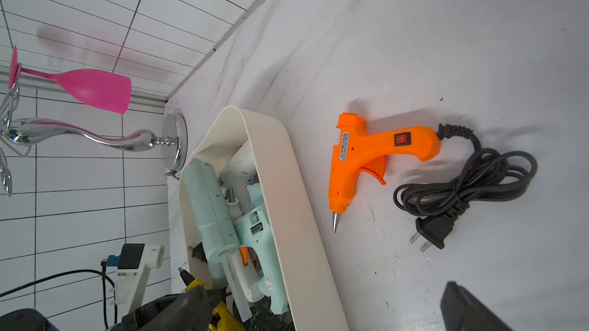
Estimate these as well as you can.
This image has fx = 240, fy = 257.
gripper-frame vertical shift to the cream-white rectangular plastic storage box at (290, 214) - 0.088 m down
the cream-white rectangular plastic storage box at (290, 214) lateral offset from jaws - 0.046 m left
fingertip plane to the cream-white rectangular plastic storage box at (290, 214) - 0.161 m
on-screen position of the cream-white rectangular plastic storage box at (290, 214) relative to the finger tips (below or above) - above
